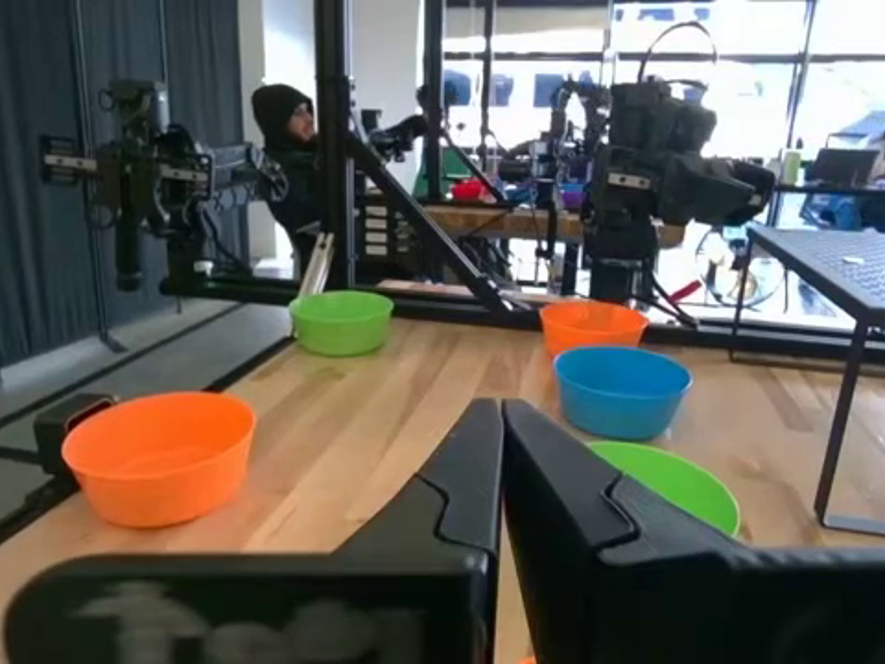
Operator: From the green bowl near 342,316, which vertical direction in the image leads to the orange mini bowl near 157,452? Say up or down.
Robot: down
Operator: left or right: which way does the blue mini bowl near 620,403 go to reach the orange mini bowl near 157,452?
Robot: left
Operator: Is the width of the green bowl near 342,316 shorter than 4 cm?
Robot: Nope.
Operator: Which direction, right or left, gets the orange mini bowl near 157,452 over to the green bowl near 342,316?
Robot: right
